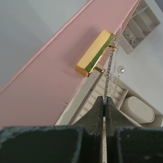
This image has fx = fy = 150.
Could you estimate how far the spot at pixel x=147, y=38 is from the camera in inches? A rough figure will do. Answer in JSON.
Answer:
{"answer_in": 19}
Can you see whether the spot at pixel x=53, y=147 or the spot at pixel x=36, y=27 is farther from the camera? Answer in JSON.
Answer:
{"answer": "spot at pixel x=36, y=27"}
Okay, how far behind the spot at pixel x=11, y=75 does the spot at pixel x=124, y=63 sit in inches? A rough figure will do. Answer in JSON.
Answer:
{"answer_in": 5}
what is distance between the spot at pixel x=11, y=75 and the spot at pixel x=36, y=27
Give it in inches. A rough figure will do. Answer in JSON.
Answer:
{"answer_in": 5}
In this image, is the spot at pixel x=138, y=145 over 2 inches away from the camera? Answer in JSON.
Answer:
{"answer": false}
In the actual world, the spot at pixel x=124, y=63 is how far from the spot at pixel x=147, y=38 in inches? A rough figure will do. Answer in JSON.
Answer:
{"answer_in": 7}
